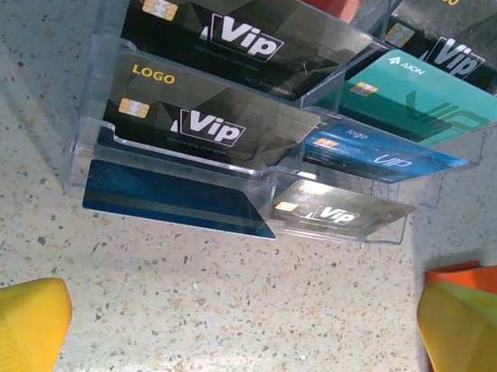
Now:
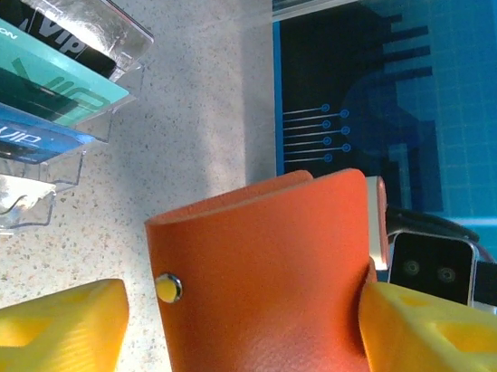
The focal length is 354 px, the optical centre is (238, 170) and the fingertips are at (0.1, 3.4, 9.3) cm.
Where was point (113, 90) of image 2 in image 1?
out of view
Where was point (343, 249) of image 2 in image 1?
out of view
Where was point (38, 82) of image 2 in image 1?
[421, 110]
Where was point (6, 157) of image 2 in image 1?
[366, 176]
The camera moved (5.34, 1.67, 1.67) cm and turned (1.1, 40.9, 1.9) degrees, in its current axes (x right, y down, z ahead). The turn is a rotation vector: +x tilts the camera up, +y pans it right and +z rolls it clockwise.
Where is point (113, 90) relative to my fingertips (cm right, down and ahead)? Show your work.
Match in image 1: out of view, so can't triangulate
Depth by eye ≈ 19.3 cm
Right of the camera = (x - centre x) × depth / focal length = (113 - 238) × 19.3 / 354 = -6.8 cm
Down from the camera = (y - centre y) × depth / focal length = (90 - 170) × 19.3 / 354 = -4.4 cm
From the fingertips = (right, down, depth) - fingertips = (-6.8, -4.4, 19.3) - (0.1, 3.4, 9.3) = (-6.9, -7.8, 10.0) cm
Is that point where the fingertips would close? no
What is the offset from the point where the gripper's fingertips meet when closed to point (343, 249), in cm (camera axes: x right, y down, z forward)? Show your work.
Match in image 1: out of view, so can't triangulate
Depth by eye ≈ 9.4 cm
Right of the camera = (x - centre x) × depth / focal length = (343 - 238) × 9.4 / 354 = 2.8 cm
Down from the camera = (y - centre y) × depth / focal length = (249 - 170) × 9.4 / 354 = 2.1 cm
From the fingertips = (right, down, depth) - fingertips = (2.8, 2.1, 9.4) - (0.1, 3.4, 9.3) = (2.7, -1.3, 0.1) cm
Is that point where the fingertips would close? maybe
